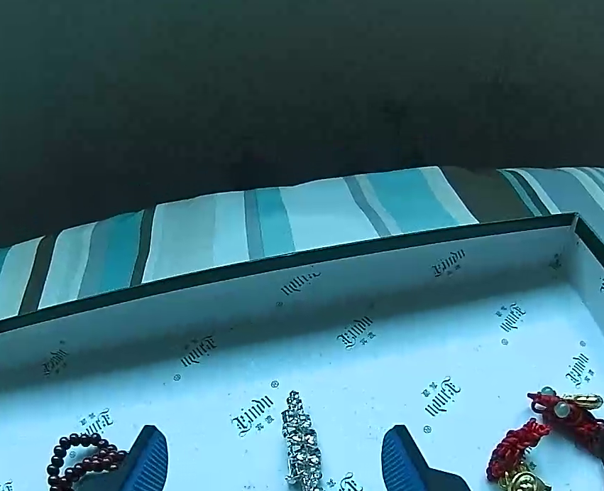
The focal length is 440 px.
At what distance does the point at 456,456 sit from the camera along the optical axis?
0.142m

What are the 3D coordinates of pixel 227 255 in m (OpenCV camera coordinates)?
(-0.041, 0.005, 0.238)

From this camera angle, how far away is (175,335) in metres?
0.187

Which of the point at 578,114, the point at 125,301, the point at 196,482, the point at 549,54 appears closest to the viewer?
the point at 196,482

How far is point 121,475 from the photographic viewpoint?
80mm

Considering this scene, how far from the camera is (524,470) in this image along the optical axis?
0.127 meters

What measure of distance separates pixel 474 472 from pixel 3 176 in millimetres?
591

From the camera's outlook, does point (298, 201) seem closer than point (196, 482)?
No

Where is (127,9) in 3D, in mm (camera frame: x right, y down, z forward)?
(-176, -260, 390)

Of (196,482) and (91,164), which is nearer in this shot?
(196,482)

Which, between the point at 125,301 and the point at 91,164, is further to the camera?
the point at 91,164

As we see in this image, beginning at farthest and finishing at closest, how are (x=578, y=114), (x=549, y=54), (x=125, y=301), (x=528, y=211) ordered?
(x=578, y=114)
(x=549, y=54)
(x=528, y=211)
(x=125, y=301)

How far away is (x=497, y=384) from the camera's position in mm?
163

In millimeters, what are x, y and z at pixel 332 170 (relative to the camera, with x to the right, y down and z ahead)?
(41, -100, 577)

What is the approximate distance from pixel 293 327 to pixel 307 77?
0.379 metres

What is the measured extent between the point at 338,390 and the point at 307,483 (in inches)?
1.68

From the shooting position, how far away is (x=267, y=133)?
0.526 meters

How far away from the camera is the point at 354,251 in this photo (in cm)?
18.5

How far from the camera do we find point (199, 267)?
0.236m

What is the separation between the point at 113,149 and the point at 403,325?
1.435 ft

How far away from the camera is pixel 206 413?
163mm

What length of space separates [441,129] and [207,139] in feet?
1.001

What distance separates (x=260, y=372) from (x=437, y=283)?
0.306ft
